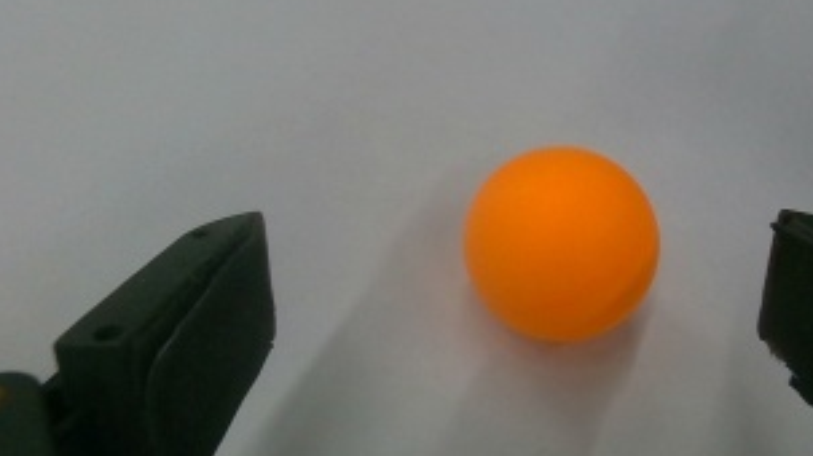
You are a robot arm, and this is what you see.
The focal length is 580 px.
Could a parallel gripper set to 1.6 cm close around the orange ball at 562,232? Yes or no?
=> no
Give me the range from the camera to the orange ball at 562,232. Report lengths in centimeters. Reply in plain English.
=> Looks like 10.5 cm.
